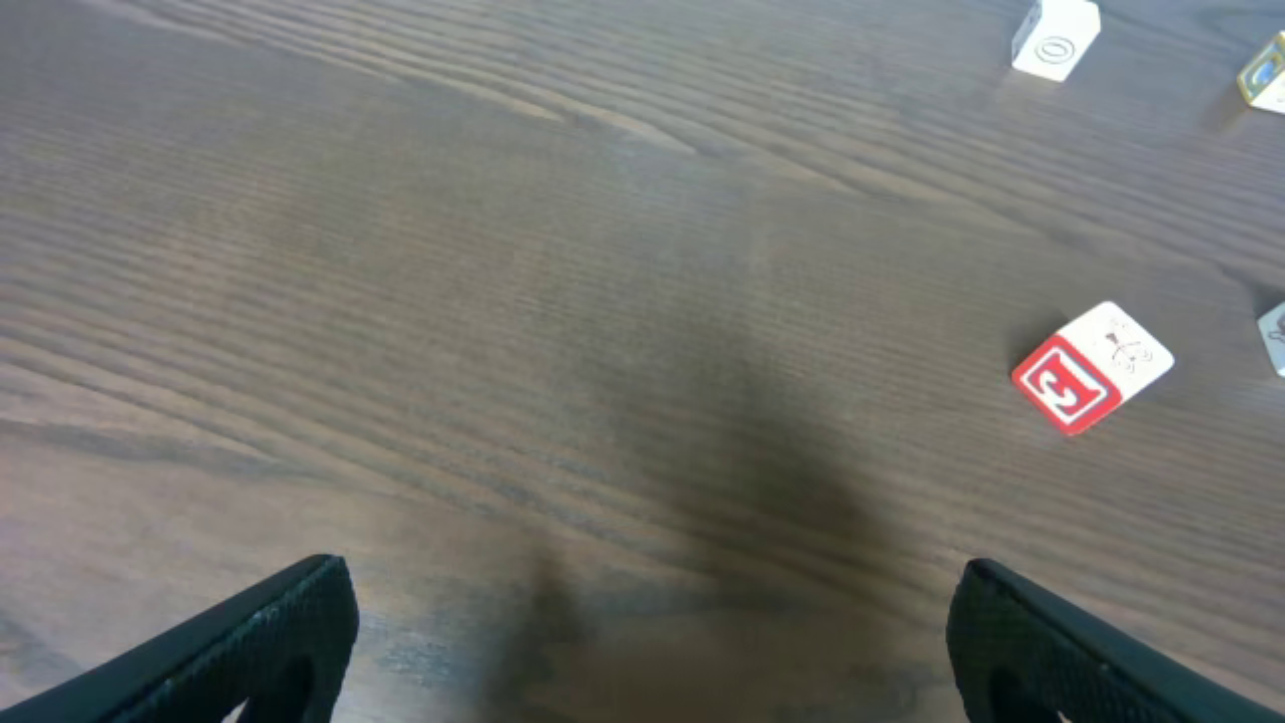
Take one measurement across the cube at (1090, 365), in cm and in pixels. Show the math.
Actual span: about 3.0 cm
Edge pixels: (1062, 328), (1120, 405)
Span in pixels = sqrt((1120 - 1062)^2 + (405 - 328)^2) = 96 px
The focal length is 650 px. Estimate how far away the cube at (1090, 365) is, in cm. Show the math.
Depth = focal length * actual span / span in pixels = 650 * 3.0 / 96 = 20.3 cm
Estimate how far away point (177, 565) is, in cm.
17.6
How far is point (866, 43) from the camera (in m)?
0.354
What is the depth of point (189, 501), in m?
0.185
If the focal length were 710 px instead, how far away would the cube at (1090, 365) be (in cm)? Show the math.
Depth = focal length * actual span / span in pixels = 710 * 3.0 / 96 = 22.2 cm
